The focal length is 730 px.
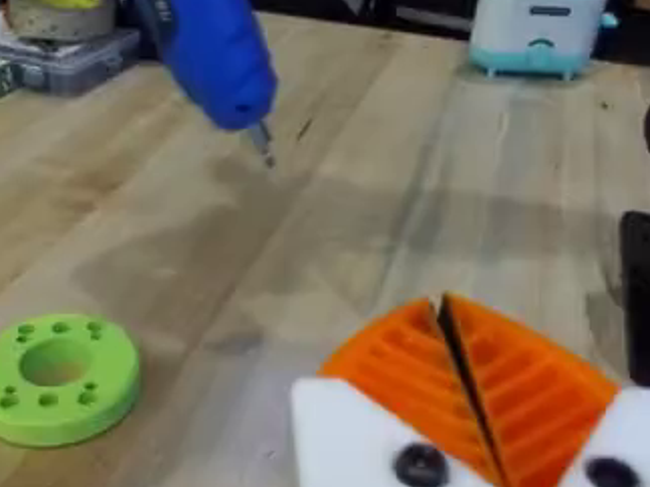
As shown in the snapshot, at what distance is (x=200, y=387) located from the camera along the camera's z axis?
0.397m

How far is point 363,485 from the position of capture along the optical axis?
10.8cm

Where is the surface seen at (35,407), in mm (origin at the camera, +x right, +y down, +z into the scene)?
(-143, 81, 346)

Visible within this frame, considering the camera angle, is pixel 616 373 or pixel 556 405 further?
pixel 616 373

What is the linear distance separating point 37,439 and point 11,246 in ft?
0.637

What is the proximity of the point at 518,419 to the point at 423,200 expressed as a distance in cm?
46.7

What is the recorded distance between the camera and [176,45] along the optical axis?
32.2cm

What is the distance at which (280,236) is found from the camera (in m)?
0.535

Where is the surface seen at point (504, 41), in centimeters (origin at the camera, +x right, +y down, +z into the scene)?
(19.2, -21.8, 82.9)

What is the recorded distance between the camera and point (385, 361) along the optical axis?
0.148 metres

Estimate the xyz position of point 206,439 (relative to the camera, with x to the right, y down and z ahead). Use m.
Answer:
(-0.061, 0.100, 0.365)

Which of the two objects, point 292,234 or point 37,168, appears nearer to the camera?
point 292,234

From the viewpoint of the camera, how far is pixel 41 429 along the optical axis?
0.340 m

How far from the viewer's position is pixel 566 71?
846 millimetres

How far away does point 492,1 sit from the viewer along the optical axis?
816mm

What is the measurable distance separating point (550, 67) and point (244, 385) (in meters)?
0.592

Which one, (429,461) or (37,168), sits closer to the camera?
(429,461)

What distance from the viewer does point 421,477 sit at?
11.0 cm

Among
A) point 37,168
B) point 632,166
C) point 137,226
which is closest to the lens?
point 137,226

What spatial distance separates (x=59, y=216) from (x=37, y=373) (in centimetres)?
17.9

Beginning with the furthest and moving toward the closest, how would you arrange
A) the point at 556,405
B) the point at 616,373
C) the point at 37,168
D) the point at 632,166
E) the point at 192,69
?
the point at 632,166
the point at 37,168
the point at 616,373
the point at 192,69
the point at 556,405

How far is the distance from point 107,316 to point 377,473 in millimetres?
357

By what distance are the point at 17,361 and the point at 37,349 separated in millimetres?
15
